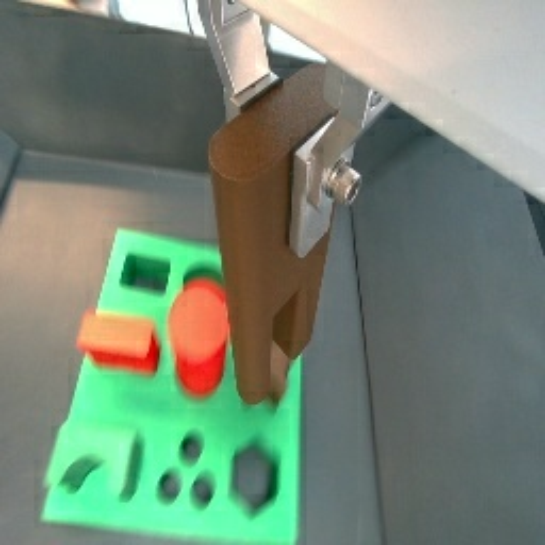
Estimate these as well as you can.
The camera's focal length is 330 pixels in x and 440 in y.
Q: The spot at [216, 386] is how far from the camera?
1) 20.6 centimeters
2) 33.9 centimeters
A: 2
Q: Tell me the distance between the camera and the spot at [375, 230].
1) 48.7 centimeters
2) 29.3 centimeters
A: 1
Q: how far apart the spot at [526, 314] and the spot at [375, 230]
1) 6.8 centimeters
2) 9.8 centimeters
3) 20.0 centimeters
4) 14.0 centimeters
A: 3
